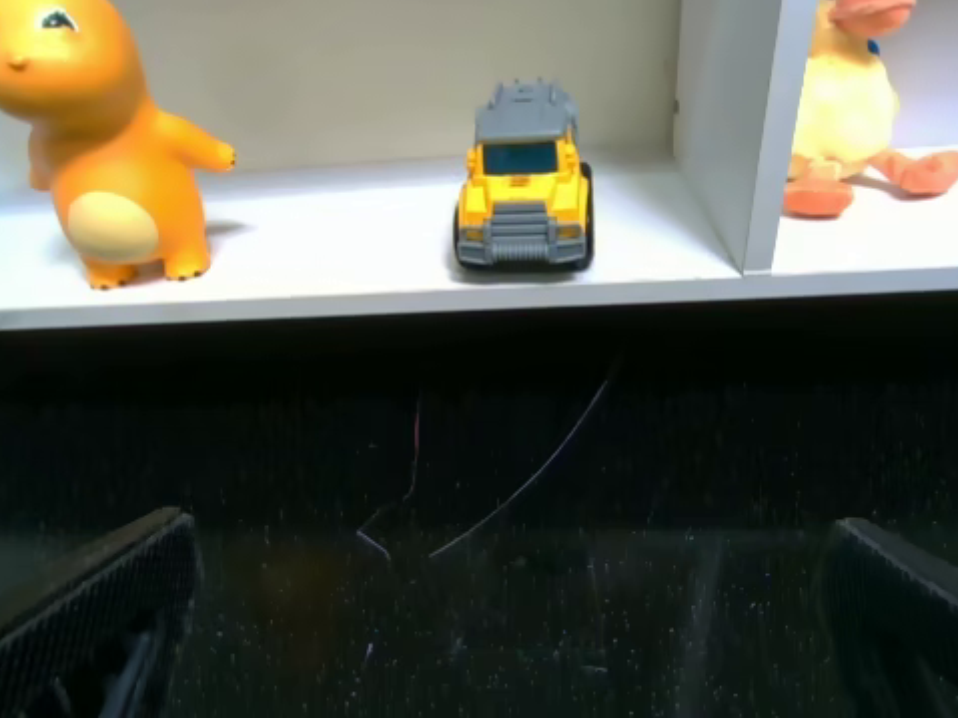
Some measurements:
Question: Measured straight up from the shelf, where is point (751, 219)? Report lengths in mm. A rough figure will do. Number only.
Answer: 24

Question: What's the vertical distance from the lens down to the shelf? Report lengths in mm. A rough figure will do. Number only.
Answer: 140

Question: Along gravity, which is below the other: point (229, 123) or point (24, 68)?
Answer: point (229, 123)

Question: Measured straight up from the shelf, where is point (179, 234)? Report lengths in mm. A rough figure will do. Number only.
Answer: 24

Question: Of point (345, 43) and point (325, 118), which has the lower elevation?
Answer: point (325, 118)

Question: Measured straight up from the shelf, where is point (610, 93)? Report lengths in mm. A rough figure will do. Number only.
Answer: 34

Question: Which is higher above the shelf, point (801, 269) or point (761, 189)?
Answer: point (761, 189)

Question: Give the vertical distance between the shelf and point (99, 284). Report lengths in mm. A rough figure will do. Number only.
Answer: 0

